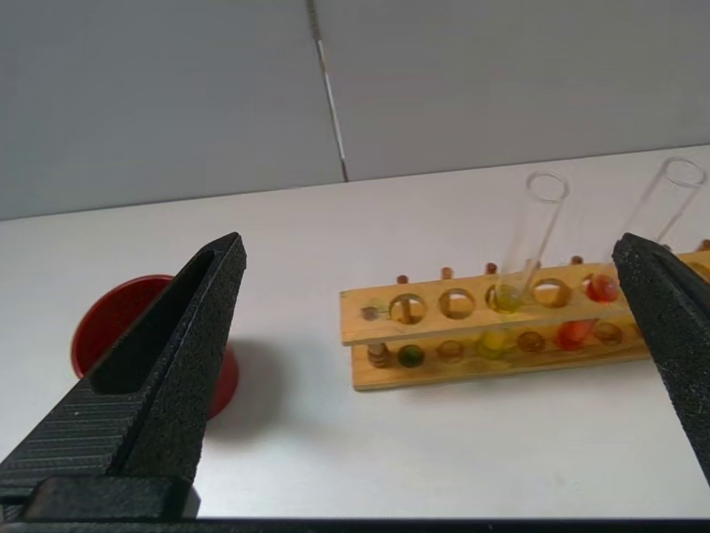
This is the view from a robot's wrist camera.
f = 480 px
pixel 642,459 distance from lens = 30.5 cm.
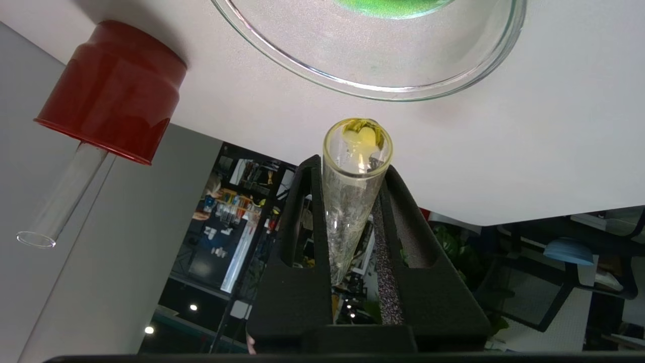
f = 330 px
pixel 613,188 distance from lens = 21.6 cm.
